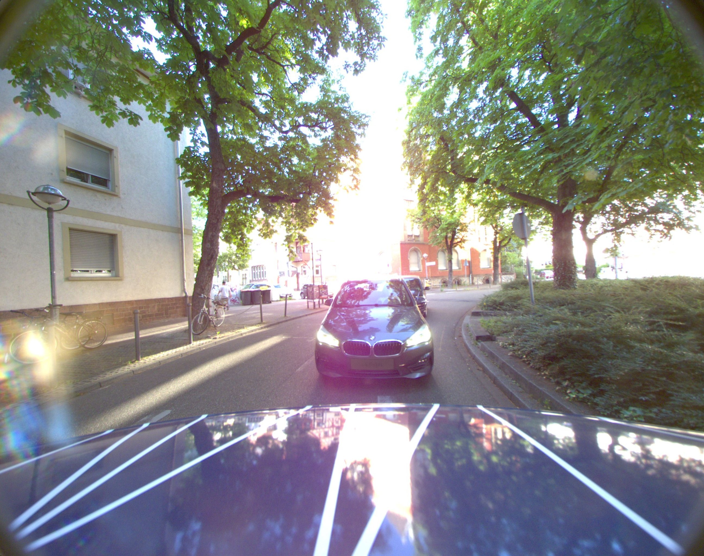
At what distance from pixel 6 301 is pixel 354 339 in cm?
953

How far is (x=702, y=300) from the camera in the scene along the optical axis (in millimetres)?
3420

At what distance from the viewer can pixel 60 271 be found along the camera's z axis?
7.45m

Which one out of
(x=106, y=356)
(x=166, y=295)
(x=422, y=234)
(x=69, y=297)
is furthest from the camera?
(x=422, y=234)

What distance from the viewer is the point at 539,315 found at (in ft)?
16.2

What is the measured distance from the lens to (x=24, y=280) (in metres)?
6.77

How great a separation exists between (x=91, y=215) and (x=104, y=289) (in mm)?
2472

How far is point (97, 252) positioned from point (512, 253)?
49308 mm

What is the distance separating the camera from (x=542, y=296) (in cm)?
978

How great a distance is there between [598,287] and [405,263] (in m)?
17.2

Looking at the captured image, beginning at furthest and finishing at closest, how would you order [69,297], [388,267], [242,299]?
[388,267], [242,299], [69,297]

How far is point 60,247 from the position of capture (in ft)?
24.4

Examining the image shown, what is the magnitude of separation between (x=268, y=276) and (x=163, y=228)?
3420cm

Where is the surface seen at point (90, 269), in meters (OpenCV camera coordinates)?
(-8.77, -0.36, 8.26)

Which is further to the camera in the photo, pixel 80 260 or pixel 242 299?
pixel 242 299

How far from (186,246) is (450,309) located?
41.6 ft

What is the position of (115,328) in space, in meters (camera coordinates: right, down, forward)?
(-8.29, 1.66, 8.61)

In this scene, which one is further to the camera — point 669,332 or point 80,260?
point 80,260

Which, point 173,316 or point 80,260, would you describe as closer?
point 80,260

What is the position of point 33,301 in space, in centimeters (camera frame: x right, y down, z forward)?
(-895, 57, 692)

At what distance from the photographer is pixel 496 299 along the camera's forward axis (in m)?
9.69

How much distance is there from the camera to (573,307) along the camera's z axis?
15.7ft

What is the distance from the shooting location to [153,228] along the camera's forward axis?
9992 millimetres
